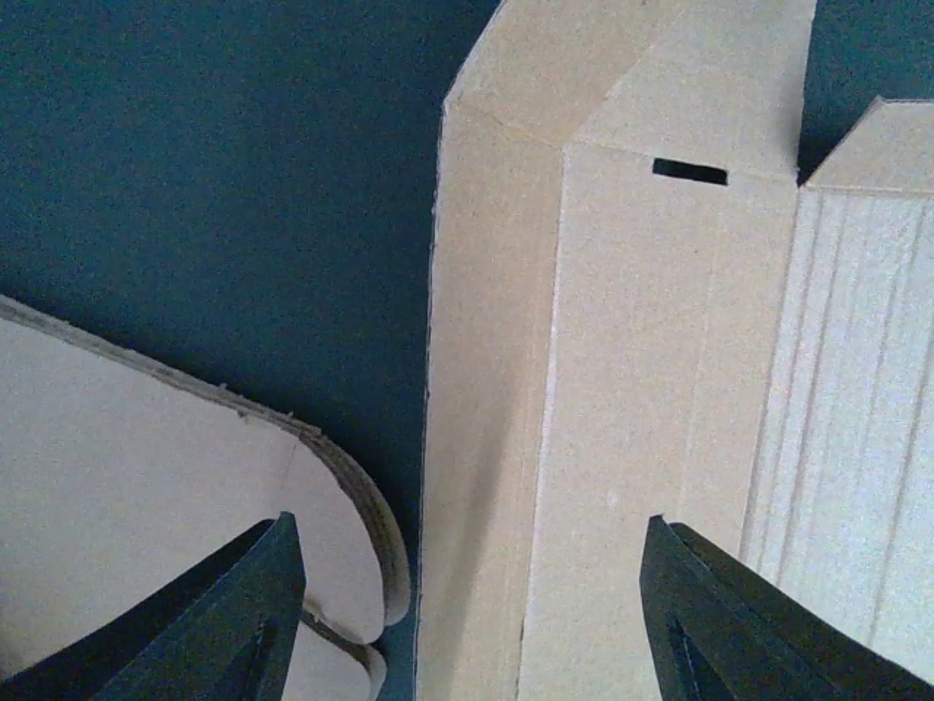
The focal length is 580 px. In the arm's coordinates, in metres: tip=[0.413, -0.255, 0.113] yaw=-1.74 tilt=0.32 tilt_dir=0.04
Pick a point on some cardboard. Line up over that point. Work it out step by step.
Cardboard: pixel (607, 291)
Going straight down, the gripper lands at: (482, 490)
Offset right in the picture: about 0.030 m
Offset up in the picture: about 0.042 m
Picture right, in the arm's axes = (cos(yaw), sin(yaw)) = (cos(-1.74), sin(-1.74)) = (-0.168, -0.986)
Picture up, in the arm's axes = (-sin(yaw), cos(yaw)) = (0.986, -0.168)
Move = offset right * picture right + offset up * picture up = 0.030 * (-0.168, -0.986) + 0.042 * (0.986, -0.168) = (0.036, -0.037) m
Target = tip + move = (0.413, -0.255) + (0.036, -0.037) = (0.449, -0.292) m
Distance to move = sqrt(0.036^2 + (-0.037)^2) = 0.052 m
Lined up to begin with (within 0.02 m)? 0.052 >= 0.02, so no
